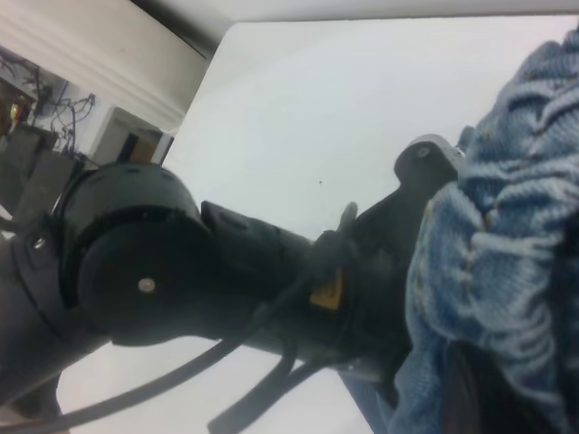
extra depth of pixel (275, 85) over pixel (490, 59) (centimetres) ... 25.7
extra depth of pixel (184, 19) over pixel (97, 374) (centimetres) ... 12.8
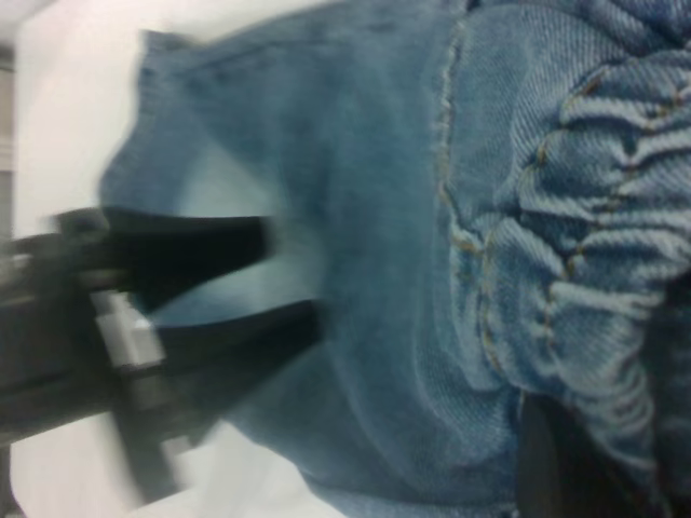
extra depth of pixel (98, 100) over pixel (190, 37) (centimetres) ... 15.8
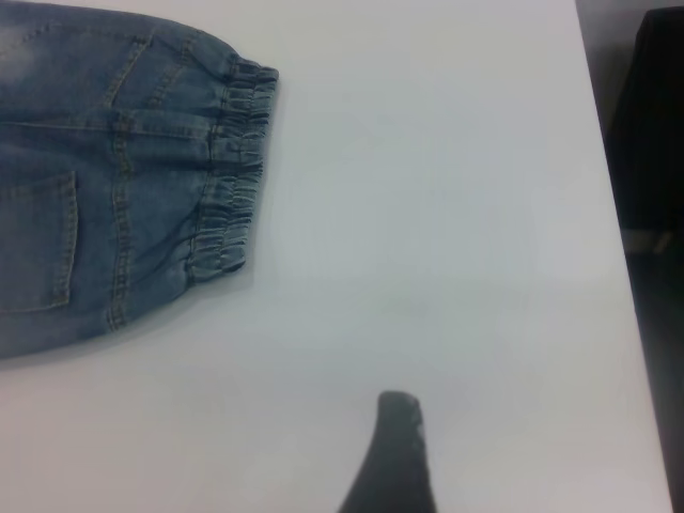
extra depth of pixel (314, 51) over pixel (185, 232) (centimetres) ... 10.2
